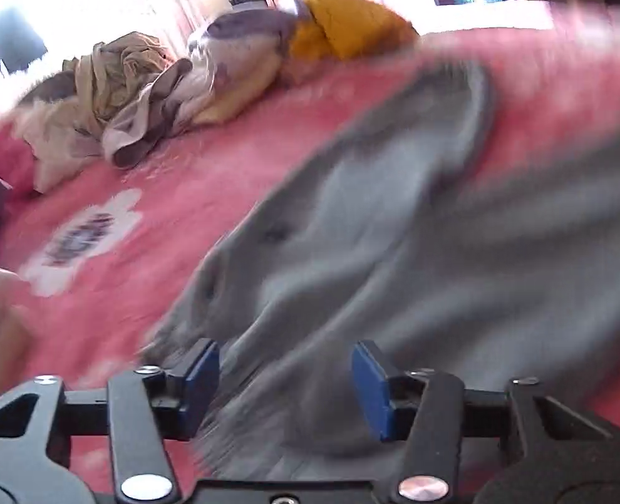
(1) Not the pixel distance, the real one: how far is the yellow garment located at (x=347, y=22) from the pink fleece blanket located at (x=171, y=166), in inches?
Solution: 15.2 inches
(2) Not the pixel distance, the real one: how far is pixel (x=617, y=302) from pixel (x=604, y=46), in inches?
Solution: 18.5 inches
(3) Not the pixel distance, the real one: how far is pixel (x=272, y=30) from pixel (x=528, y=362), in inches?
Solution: 28.0 inches
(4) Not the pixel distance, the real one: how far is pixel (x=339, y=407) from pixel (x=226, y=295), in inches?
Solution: 5.6 inches
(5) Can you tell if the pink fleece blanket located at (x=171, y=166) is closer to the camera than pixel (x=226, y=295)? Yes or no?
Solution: no
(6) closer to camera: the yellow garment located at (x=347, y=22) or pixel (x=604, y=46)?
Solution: pixel (x=604, y=46)
